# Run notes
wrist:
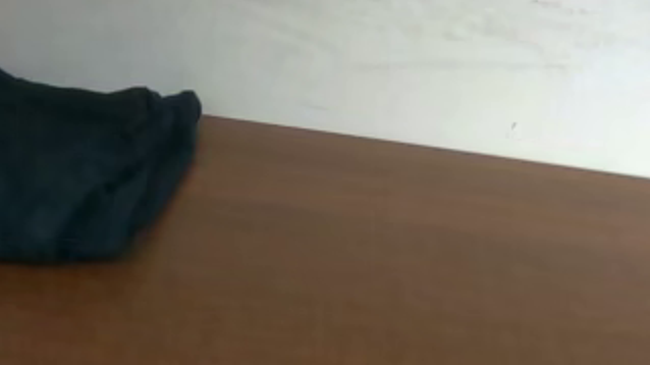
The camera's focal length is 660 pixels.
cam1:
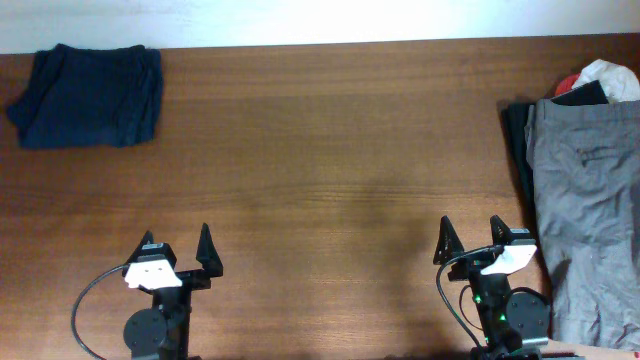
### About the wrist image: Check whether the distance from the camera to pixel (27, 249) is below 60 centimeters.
Yes

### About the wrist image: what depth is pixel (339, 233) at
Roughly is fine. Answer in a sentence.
The estimated depth of pixel (339, 233) from the camera is 47 centimeters.

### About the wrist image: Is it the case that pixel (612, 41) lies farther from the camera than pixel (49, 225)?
Yes

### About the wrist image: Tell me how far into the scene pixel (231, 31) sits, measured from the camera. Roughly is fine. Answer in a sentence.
The distance from the camera to pixel (231, 31) is 60 centimeters.

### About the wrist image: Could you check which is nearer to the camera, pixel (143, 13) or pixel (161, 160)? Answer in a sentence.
Checking pixel (143, 13) against pixel (161, 160), the one with less depth is pixel (161, 160).

